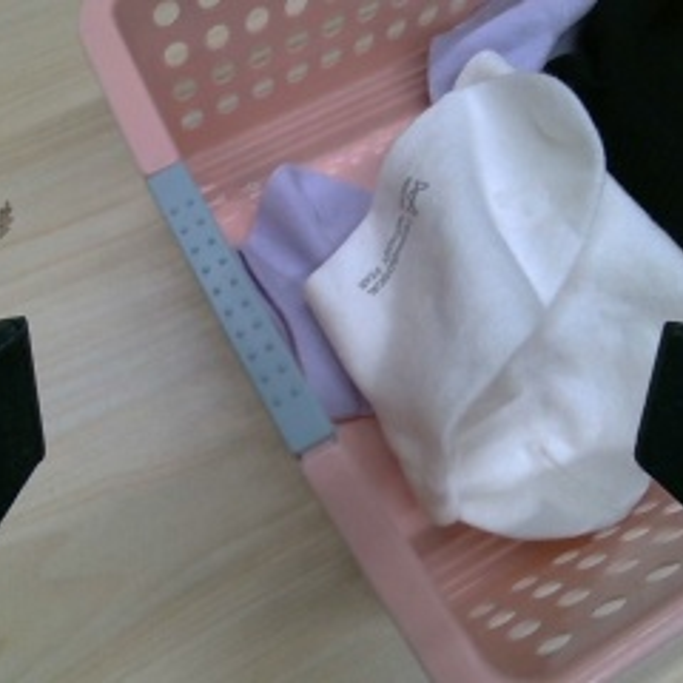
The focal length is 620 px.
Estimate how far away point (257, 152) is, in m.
0.249
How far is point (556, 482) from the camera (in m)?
0.194
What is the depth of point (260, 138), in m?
0.250
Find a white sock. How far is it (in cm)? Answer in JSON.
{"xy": [513, 323], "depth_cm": 17.1}
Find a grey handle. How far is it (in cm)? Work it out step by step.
Pixel: (240, 305)
Opposite edges: (220, 318), (260, 297)
Size in the image = √((260 − 220)² + (318 − 297)²) = 45 px
True size ≈ 1.0 cm
Depth = focal length × true size / size in the image = 620 × 1.0 / 45 = 13.8 cm
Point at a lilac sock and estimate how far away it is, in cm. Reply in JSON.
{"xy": [300, 237], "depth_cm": 22.6}
